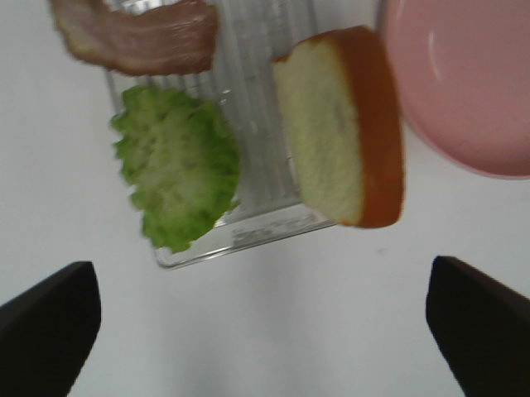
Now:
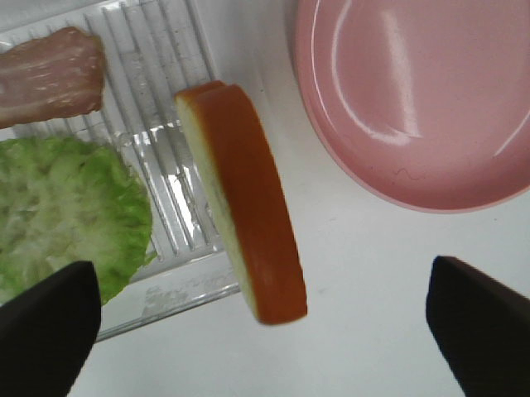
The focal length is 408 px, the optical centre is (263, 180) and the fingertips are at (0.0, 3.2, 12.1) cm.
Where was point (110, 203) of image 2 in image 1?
[208, 152]
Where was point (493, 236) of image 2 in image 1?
out of view
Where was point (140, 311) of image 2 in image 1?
[230, 243]
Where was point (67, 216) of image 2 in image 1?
[174, 159]
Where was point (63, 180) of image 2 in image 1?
[174, 128]
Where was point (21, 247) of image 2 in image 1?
[143, 175]
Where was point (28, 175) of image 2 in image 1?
[150, 118]
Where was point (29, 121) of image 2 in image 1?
[153, 74]
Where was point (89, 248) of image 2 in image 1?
[187, 189]
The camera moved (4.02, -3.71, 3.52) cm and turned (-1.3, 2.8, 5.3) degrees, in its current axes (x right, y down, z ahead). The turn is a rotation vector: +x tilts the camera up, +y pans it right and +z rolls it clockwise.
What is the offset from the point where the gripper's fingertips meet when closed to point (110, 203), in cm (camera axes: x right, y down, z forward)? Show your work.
Same point in image 1: (208, 152)
Lens distortion: small
Corrected for the turn = (208, 152) rotated by (1.3, -2.8, -5.3) degrees = (185, 149)
Shift in x = 185 − 110 = 75 px
Pixels from centre = 185 − 263 = -78 px
Depth = (focal length × move right − pixels from centre × move ahead) / shift = (408 × 4.02 − (-78) × 3.52) / 75 = (1640.16 − (-274.56)) / 75 = 1914.72 / 75 = 25.5 cm
Right of the camera = (x − centre x) × depth / focal length = (110 − 263) × 25.5 / 408 = -9.6 cm
Down from the camera = (y − centre y) × depth / focal length = (203 − 180) × 25.5 / 408 = 1.4 cm
Offset = (right, down, depth) − fingertips = (-9.6, 1.4, 25.5) − (0.0, 3.2, 12.1) = (-9.6, -1.8, 13.4) cm
Between the fingers? no
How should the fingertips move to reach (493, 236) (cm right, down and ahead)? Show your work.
Same point in image 1: out of view, so can't triangulate
Estimated depth ≈ 30.7 cm
Right of the camera = (x − centre x) × depth / focal length = (493 − 263) × 30.7 / 408 = 17.3 cm
Down from the camera = (y − centre y) × depth / focal length = (236 − 180) × 30.7 / 408 = 4.2 cm
Offset = (right, down, depth) − fingertips = (17.3, 4.2, 30.7) − (0.0, 3.2, 12.1) = (17.3, 1.0, 18.6) cm
Between the fingers? no
